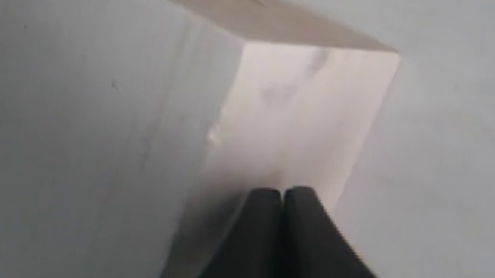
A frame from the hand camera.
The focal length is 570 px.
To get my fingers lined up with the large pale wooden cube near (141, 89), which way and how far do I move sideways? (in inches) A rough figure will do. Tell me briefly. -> 1 inch to the left, roughly.
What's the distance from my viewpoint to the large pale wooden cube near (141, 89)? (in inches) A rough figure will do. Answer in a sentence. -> That's 4 inches.
